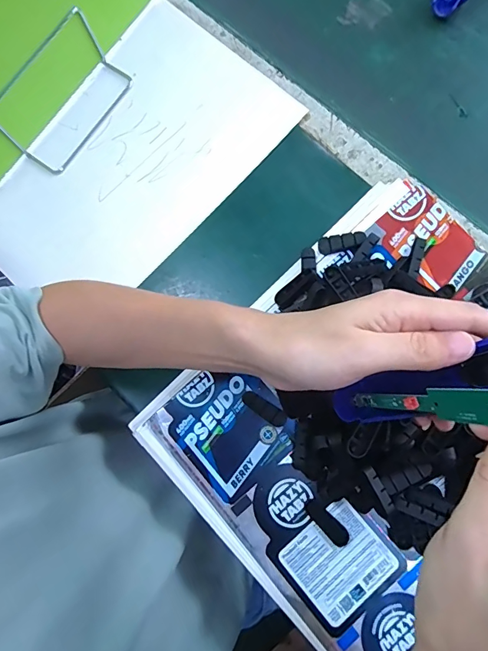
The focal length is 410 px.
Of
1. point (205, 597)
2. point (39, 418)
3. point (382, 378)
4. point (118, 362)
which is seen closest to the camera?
point (382, 378)

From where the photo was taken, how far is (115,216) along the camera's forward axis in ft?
1.543

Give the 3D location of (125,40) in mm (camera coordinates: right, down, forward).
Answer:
(-143, -344, 498)

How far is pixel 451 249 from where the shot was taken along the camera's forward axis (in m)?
0.418

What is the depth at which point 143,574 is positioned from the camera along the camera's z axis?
1.150 ft

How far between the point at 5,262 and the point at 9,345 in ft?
0.679

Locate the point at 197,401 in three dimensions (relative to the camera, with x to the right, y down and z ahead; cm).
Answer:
(-4.6, 7.6, 41.2)

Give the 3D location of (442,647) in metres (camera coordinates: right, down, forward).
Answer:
(0.089, 0.144, 0.184)

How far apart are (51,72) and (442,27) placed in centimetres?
44.8

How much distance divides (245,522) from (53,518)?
0.559ft

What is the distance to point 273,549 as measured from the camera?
1.258 feet

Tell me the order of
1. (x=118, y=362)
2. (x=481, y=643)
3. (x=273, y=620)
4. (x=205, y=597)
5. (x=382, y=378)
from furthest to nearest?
1. (x=273, y=620)
2. (x=205, y=597)
3. (x=118, y=362)
4. (x=382, y=378)
5. (x=481, y=643)

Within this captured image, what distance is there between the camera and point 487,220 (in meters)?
0.469

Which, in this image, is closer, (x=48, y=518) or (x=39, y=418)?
(x=48, y=518)

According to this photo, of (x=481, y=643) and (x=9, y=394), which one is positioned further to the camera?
(x=9, y=394)

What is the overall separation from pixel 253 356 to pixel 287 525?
0.217m

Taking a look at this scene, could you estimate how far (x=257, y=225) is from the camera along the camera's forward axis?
0.452 m

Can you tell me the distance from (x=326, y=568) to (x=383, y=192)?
377 mm

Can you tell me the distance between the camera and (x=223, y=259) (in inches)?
17.57

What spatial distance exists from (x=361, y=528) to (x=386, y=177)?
0.362 m

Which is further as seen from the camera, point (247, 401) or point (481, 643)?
point (247, 401)

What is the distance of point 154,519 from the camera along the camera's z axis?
41.7 centimetres

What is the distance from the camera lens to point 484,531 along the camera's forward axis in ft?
0.584
